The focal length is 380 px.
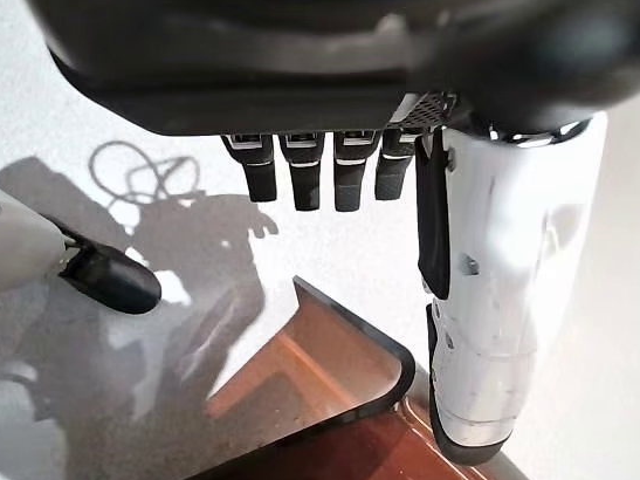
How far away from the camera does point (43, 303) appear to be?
44.6 centimetres

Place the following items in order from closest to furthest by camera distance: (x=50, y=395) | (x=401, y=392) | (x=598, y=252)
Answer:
(x=401, y=392) < (x=50, y=395) < (x=598, y=252)

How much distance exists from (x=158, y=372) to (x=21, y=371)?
145mm

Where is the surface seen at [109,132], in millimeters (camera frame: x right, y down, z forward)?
(-269, -137, 484)

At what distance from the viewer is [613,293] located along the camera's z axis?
0.871 m

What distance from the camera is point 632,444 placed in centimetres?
86.1

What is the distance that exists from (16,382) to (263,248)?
0.324 meters

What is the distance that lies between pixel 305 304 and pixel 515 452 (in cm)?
51.7

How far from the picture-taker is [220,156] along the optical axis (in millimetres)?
537

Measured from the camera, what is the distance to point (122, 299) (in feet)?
1.464

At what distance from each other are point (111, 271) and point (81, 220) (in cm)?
8.9

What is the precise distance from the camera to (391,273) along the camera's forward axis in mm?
637

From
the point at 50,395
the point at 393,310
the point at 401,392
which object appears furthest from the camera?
the point at 393,310

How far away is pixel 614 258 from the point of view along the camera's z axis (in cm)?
88.2

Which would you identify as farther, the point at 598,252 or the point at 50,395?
the point at 598,252

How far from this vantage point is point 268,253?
0.556 m

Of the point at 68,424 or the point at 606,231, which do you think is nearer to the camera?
the point at 68,424

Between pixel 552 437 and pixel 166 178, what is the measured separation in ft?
2.838

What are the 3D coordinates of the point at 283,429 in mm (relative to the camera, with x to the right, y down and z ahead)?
(-52, 271, 546)

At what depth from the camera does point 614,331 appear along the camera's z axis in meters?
0.863

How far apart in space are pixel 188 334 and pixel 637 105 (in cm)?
119.0

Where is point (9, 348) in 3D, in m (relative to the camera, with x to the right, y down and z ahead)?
(-0.351, 0.122, 0.430)

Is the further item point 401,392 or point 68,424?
point 68,424
